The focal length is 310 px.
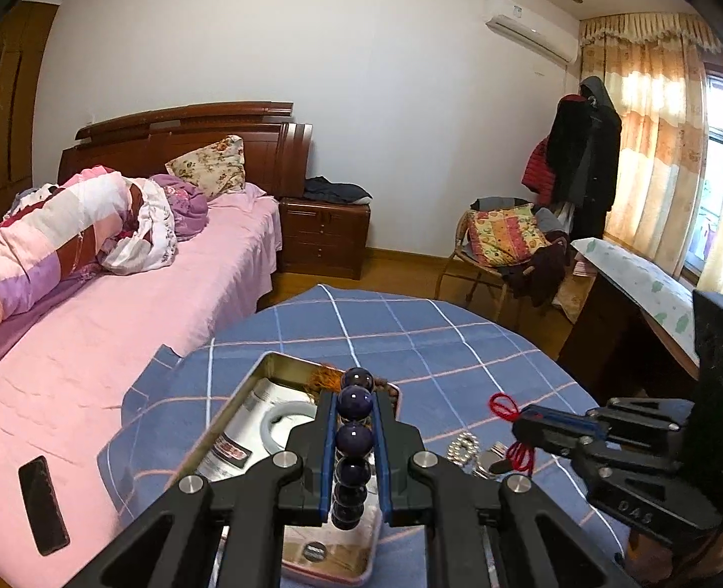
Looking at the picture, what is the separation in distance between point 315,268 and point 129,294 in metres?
1.278

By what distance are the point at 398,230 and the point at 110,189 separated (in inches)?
75.36

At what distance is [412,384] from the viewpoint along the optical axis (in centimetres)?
37.0

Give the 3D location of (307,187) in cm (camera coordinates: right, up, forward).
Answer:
(-33.8, 68.2, 187.6)

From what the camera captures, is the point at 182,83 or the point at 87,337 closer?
the point at 87,337

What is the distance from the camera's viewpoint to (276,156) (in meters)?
1.698

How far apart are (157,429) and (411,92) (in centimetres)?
225.7

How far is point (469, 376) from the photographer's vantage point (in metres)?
0.395

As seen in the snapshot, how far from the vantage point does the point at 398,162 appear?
2036 mm

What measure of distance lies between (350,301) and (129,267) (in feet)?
2.443

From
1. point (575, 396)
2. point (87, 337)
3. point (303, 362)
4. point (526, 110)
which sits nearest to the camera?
point (303, 362)

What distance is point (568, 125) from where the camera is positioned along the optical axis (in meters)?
1.447

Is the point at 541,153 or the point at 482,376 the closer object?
the point at 482,376

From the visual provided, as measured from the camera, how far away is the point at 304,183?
1.785 meters

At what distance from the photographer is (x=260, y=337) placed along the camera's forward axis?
38.8 cm

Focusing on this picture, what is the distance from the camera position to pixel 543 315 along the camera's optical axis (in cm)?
204.4

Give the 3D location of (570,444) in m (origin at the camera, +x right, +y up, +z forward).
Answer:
(0.114, -0.077, 0.123)

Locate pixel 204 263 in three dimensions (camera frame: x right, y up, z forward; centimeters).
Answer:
(-50.2, 10.7, 89.9)

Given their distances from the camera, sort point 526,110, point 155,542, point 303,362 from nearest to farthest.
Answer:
point 155,542
point 303,362
point 526,110

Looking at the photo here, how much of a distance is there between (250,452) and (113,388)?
387 millimetres

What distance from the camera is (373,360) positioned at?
0.395 meters

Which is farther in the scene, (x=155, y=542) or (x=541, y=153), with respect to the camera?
(x=541, y=153)

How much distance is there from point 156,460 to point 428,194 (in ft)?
7.443
